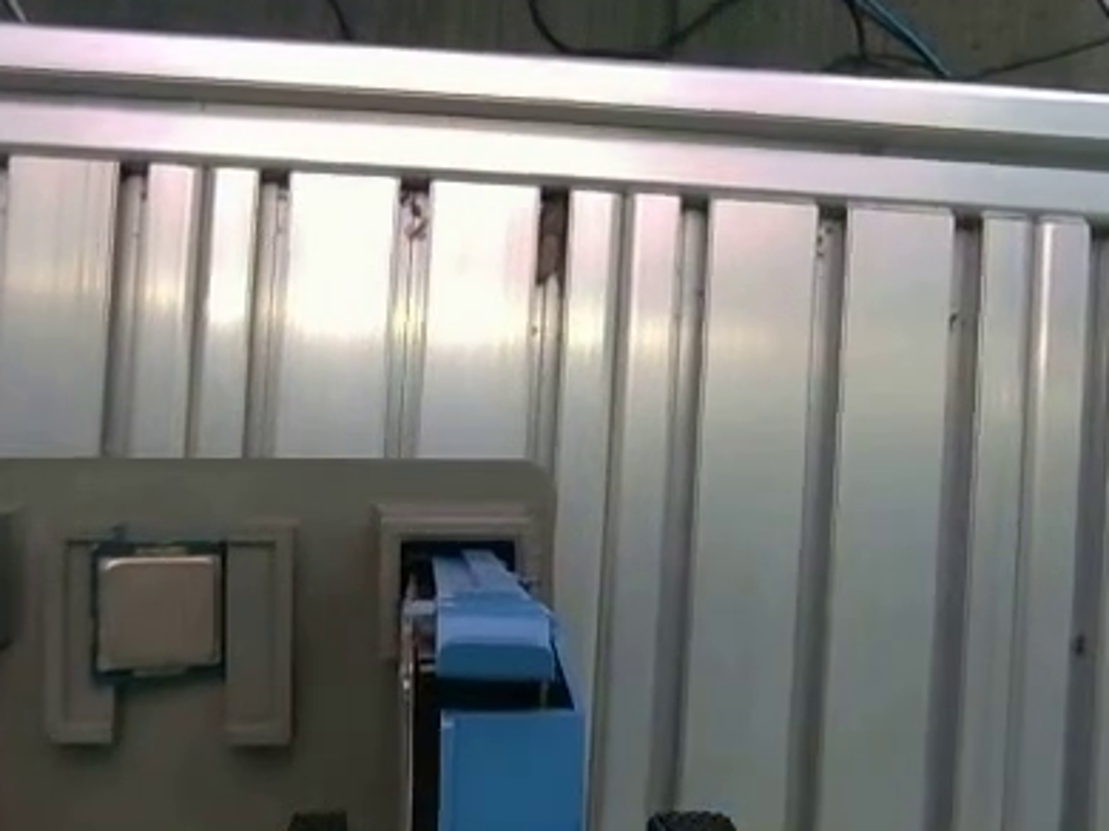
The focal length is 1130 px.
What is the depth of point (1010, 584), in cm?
32.3
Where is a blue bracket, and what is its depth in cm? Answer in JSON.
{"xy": [504, 769], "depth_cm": 15.9}
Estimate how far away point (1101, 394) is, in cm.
32.6
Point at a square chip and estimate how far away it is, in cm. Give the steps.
Location: (157, 613)
Edge pixels: (159, 547), (159, 673)
Apparent size = 673 − 547 = 126 px
Actual size ≈ 3.3 cm
Depth = focal length × actual size ÷ apparent size = 1130 × 3.3 ÷ 126 = 29.6 cm
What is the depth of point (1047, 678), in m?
0.322
